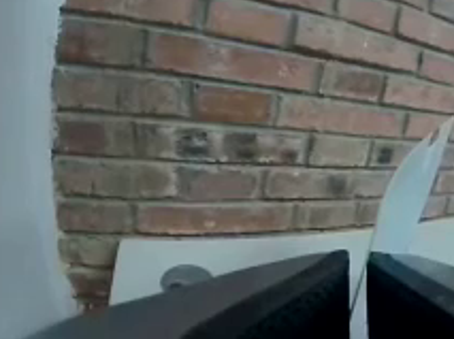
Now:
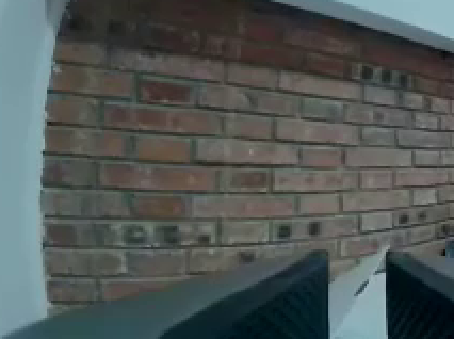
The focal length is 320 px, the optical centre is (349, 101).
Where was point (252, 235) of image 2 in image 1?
[349, 156]
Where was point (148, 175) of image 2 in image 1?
[222, 58]
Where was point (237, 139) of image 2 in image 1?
[351, 25]
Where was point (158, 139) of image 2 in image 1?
[244, 6]
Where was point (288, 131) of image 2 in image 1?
[412, 26]
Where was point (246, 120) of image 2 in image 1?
[365, 0]
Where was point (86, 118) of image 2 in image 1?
out of view
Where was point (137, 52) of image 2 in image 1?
out of view
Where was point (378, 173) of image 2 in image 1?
out of view
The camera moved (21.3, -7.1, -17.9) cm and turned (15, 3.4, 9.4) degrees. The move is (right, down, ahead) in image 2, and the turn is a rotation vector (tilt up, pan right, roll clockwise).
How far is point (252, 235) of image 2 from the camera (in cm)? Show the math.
In image 1: (349, 156)
Lens distortion: too large to triangulate
Depth by eye ≈ 67.9 cm
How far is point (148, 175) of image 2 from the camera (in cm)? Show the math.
In image 1: (222, 58)
Lens distortion: too large to triangulate
Depth by eye ≈ 57.9 cm
